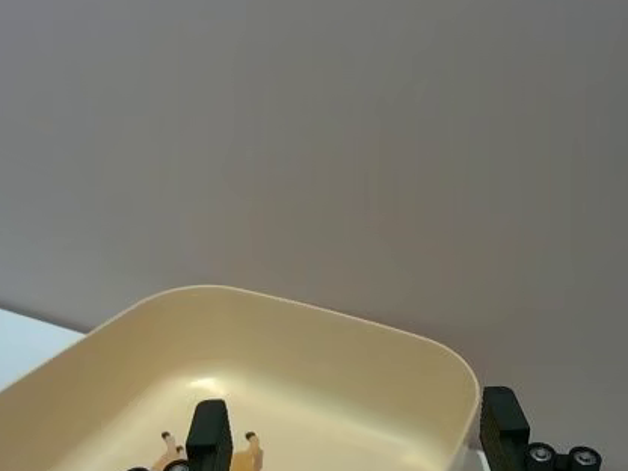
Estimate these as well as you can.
1. how far away is the point at (506,24) from the camera in this shot
~257 millimeters
2. Along the viewing direction, how far away is the point at (157,17)?
~342 millimeters
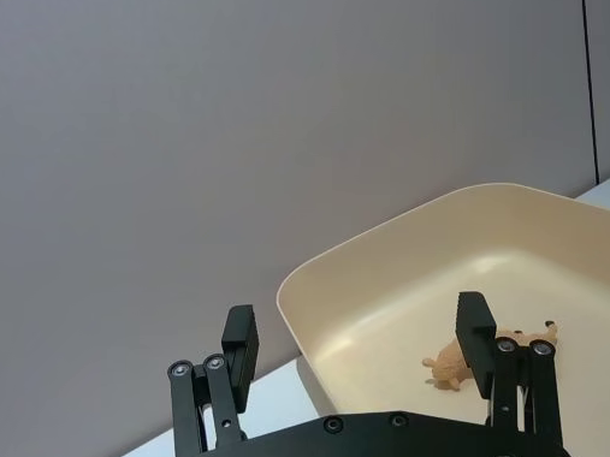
3. how far away is the point at (105,104) from the camera in this shot
~309 millimeters
4. Along the viewing direction, how far away is the point at (280,334)?
~413 millimeters
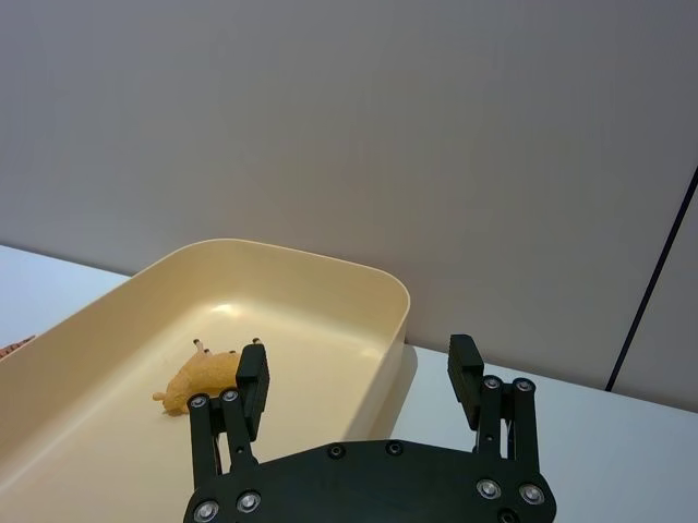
5. how far away is the point at (509,21) from the camera in this shot
~245 millimeters
6. Along the viewing direction, how far away is the point at (581,327)?
~336 millimeters
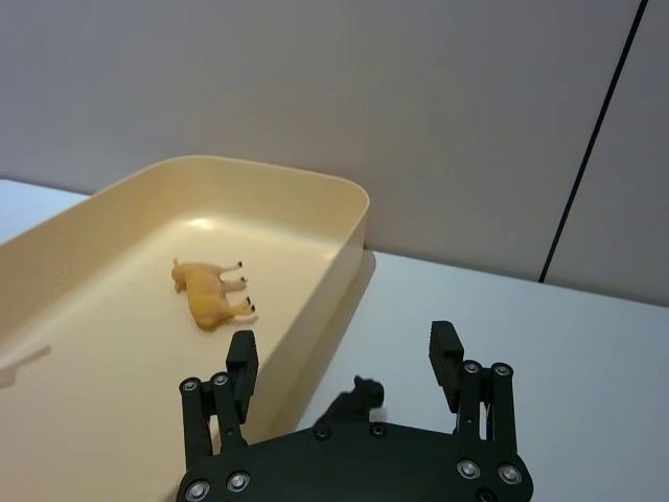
7. how far away is the point at (635,420) from the camera in this shot
~283 millimeters
8. Along the viewing direction, how far away is the point at (245,385)?
~153 millimeters
